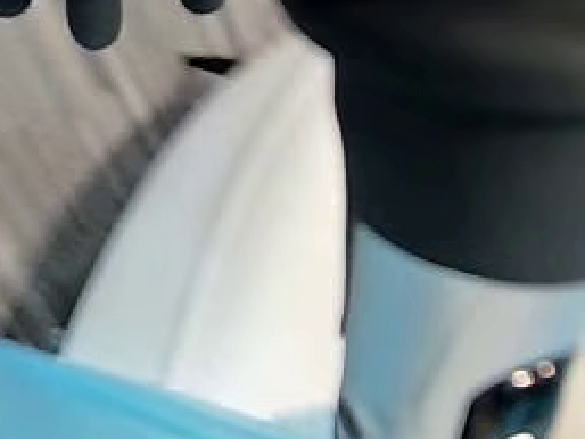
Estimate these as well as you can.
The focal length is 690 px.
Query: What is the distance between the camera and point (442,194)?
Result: 5.9cm.
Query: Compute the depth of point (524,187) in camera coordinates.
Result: I'd say 5.7cm.
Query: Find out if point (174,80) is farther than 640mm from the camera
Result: Yes
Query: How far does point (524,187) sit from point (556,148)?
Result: They're about 0.4cm apart.
